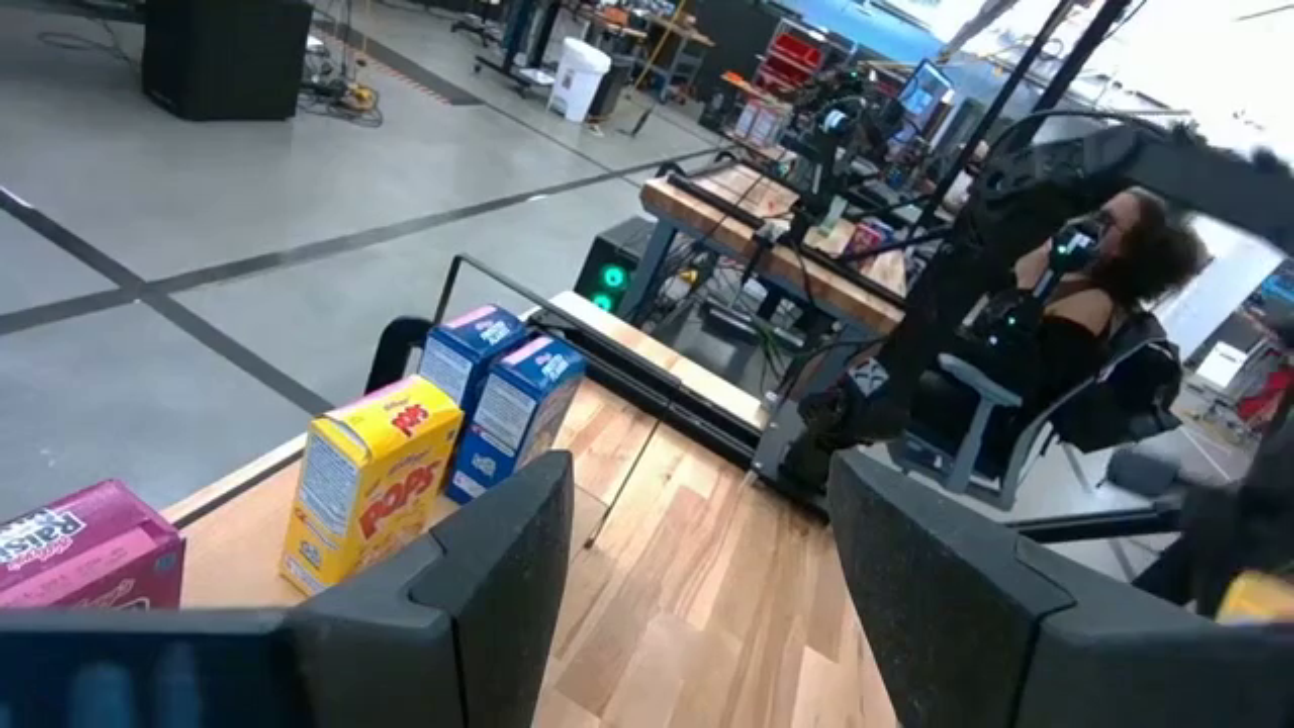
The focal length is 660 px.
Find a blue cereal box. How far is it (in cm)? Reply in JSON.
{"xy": [470, 340], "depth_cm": 43.8}
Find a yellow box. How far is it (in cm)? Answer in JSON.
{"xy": [379, 445], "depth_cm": 32.8}
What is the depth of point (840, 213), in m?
2.140
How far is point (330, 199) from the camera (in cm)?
276.2
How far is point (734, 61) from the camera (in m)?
5.106
